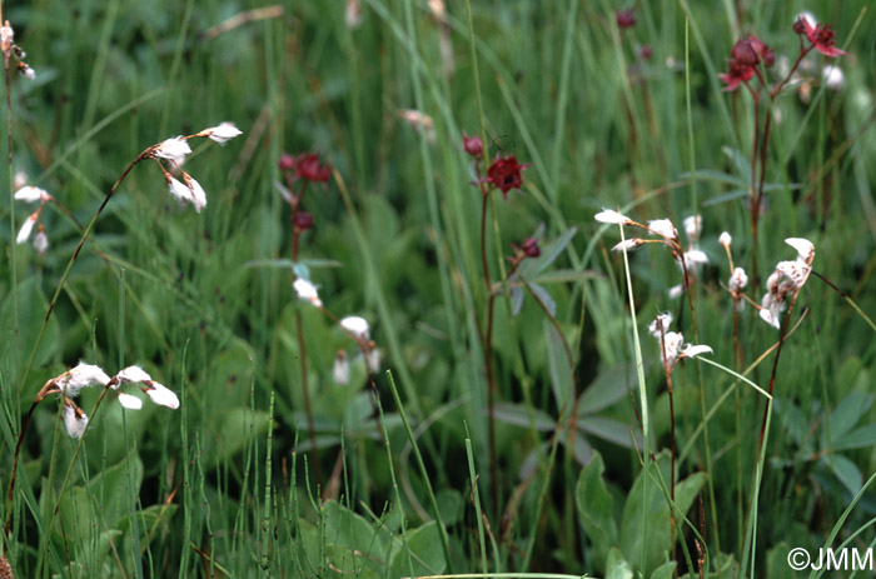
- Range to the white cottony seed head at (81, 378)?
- About 56.1 centimeters.
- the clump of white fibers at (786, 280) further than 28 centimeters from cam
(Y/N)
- Y
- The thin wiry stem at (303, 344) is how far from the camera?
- I'd say 76.0 centimeters.
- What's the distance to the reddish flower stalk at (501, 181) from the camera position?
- It's about 63.7 centimeters away.
